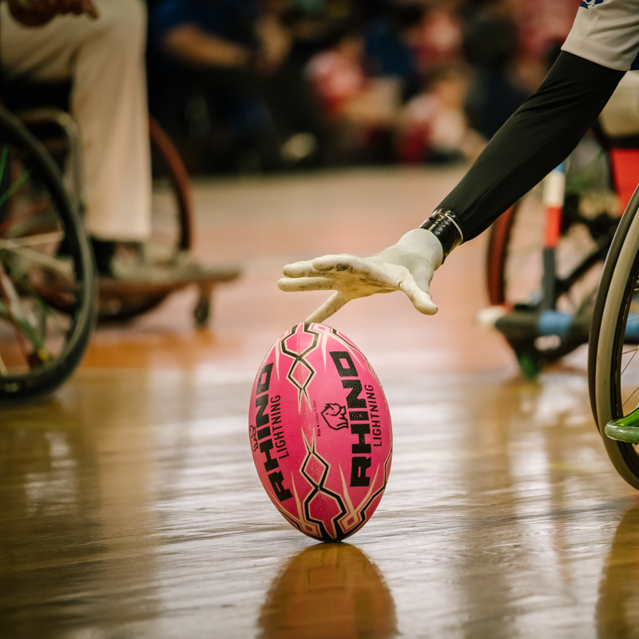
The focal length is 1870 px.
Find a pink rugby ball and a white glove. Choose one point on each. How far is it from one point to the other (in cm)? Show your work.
Pink rugby ball: pixel (321, 431), depth ~ 243.6 cm
White glove: pixel (371, 273), depth ~ 235.9 cm
Offset across the image ~ 21.5 cm
Depth offset = 243.6 - 235.9 = 7.7 cm
Total distance = sqrt(offset across the image**2 + depth offset**2) = sqrt(21.5**2 + 7.7**2) = 22.8 cm
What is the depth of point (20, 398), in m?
3.54
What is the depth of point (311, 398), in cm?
244.9
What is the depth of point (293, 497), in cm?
244.6
